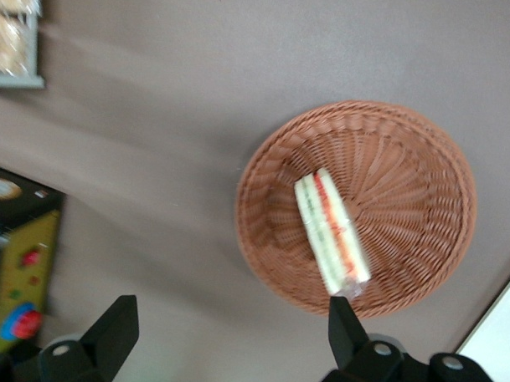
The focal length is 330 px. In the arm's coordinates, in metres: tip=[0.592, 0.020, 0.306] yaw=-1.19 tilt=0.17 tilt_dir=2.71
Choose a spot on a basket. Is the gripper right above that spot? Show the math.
Basket: at (404, 179)
Where the gripper would land: (275, 176)
Gap right in the picture ≈ 0.168 m
Gap up in the picture ≈ -0.002 m
Picture right, in the arm's axes = (cos(yaw), sin(yaw)) = (cos(-1.19), sin(-1.19)) = (0.372, -0.928)
Picture up, in the arm's axes = (-sin(yaw), cos(yaw)) = (0.928, 0.372)
Move = gap right × picture right + gap up × picture up = 0.168 × (0.372, -0.928) + (-0.002) × (0.928, 0.372) = (0.061, -0.157) m
New position = tip + move = (0.592, 0.020) + (0.061, -0.157) = (0.653, -0.137) m
Distance to move = √(0.061² + (-0.157)²) = 0.168 m
Lined up (within 0.02 m)? 0.168 ≥ 0.02, so no
